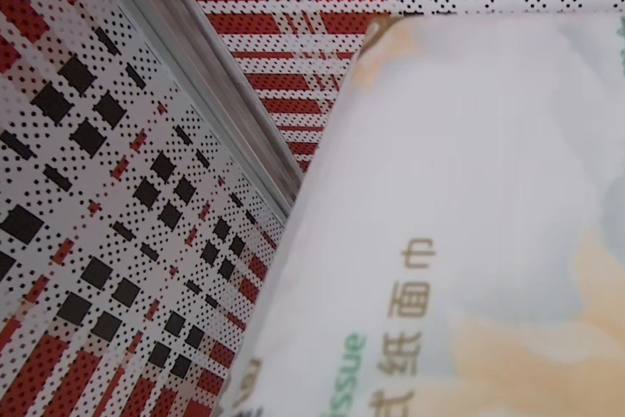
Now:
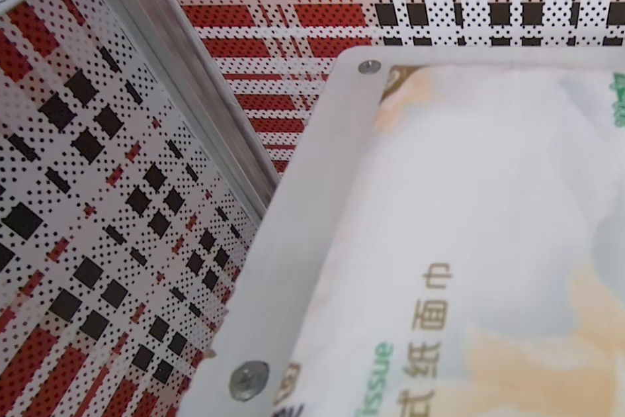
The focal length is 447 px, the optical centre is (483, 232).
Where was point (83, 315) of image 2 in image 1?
[93, 317]
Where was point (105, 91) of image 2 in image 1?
[104, 77]
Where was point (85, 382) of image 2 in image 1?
[100, 385]
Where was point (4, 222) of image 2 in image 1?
[1, 228]
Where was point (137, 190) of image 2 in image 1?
[144, 182]
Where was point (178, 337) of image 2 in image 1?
[195, 331]
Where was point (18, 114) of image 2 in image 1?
[8, 109]
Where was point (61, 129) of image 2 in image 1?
[58, 122]
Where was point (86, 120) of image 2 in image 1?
[85, 109]
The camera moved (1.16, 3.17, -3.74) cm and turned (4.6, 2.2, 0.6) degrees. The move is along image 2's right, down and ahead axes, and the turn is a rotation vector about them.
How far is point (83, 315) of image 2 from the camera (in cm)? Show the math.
Same point in image 1: (93, 317)
Lens distortion: small
Without the rotation = (93, 317) rotated by (-4.6, -2.2, -0.6) degrees = (55, 363)
Disparity in y = 363 - 315 = 48 px
Pixels from centre = 363 - 232 = 131 px
Depth = (focal length · move down - pixels from centre · move ahead) / disparity = (447 · 3.17 - 131 · (-3.74)) / 48 = (1416.99 - (-489.94)) / 48 = 1906.93 / 48 = 39.7 cm
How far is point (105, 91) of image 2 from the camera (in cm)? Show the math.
Same point in image 1: (104, 77)
Lens distortion: small, but non-square pixels can throw off triangulation
Depth by eye ≈ 40.4 cm
